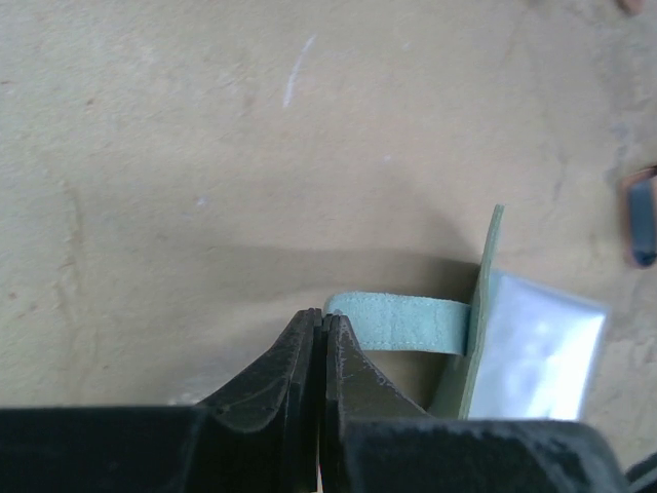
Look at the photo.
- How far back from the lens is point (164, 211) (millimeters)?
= 161
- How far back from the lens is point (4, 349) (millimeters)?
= 138
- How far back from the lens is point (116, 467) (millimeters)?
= 31
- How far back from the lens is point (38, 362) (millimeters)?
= 142
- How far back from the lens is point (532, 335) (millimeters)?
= 217
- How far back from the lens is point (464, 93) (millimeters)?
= 242
